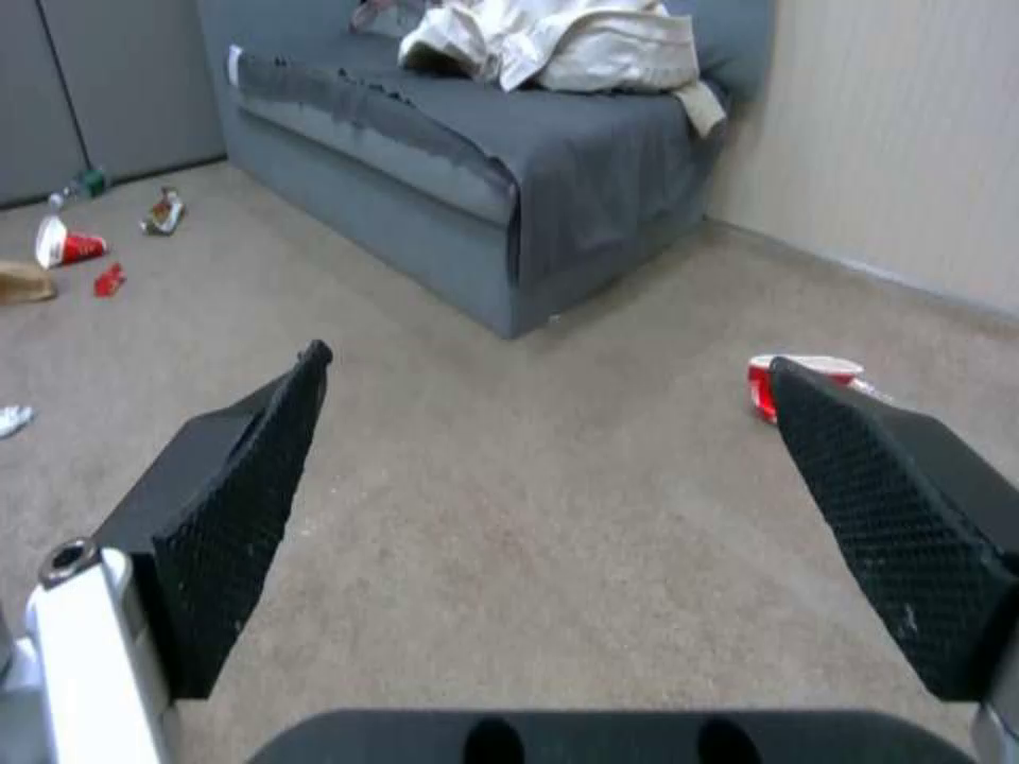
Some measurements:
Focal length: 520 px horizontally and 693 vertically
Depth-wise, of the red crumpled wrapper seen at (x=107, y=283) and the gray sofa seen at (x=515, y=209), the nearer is the gray sofa.
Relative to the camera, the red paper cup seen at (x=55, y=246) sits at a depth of 116 cm.
